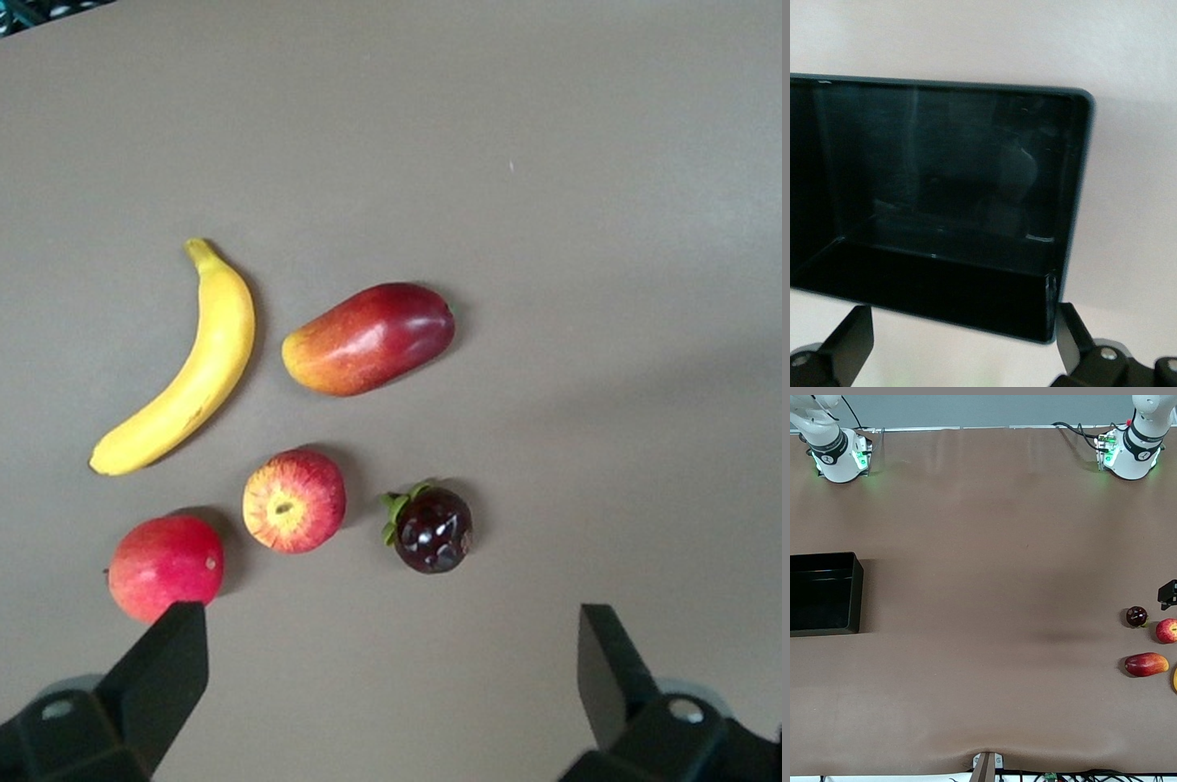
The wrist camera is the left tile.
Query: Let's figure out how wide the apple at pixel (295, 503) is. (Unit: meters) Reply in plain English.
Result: The width of the apple at pixel (295, 503) is 0.068 meters.
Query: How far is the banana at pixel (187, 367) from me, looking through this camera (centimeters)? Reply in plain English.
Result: The range from the camera to the banana at pixel (187, 367) is 45.3 centimeters.
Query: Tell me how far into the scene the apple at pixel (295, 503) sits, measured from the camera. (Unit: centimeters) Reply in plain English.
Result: From the viewpoint of this photo, the apple at pixel (295, 503) is 42.8 centimeters away.
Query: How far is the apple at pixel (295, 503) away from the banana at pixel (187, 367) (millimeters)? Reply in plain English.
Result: The real-world distance between the apple at pixel (295, 503) and the banana at pixel (187, 367) is approximately 127 millimeters.
